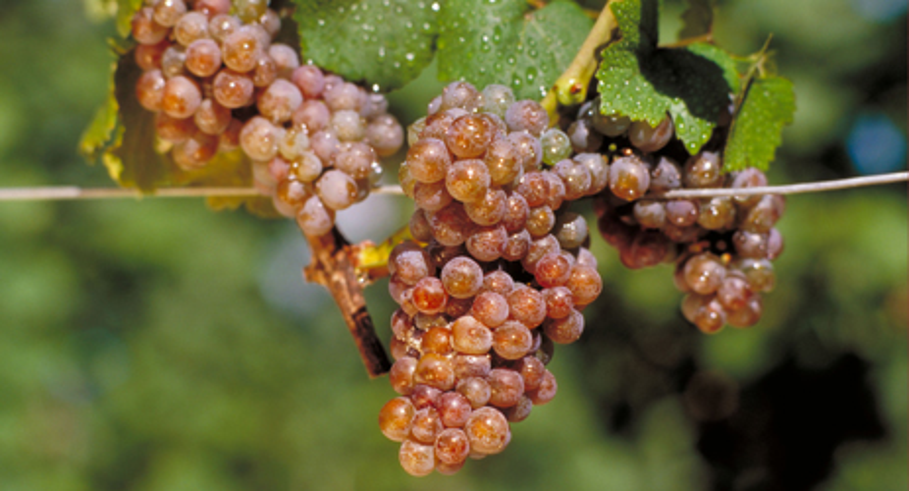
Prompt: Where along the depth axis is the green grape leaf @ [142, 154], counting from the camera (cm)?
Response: 34.1 cm.

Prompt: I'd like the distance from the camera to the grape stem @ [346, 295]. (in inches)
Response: 12.3 in.

